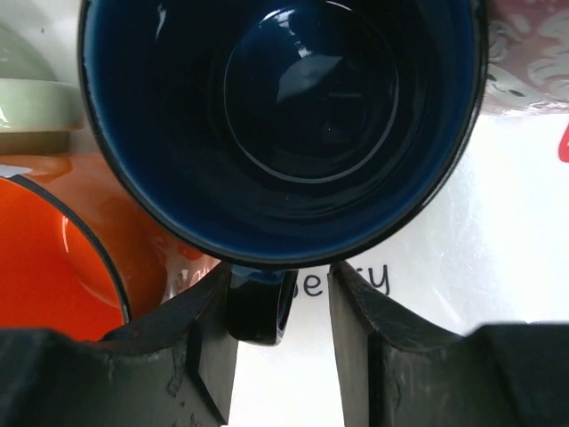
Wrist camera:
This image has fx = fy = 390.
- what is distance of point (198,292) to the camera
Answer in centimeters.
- 10.4 cm from the camera.
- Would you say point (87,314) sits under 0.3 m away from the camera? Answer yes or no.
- Yes
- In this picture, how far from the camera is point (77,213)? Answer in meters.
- Point (77,213) sits about 0.102 m away.
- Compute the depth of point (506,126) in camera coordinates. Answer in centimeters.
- I'd estimate 15.3 cm.
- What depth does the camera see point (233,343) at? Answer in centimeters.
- Point (233,343) sits about 11.8 cm away.
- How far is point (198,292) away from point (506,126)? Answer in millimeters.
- Approximately 135 mm.
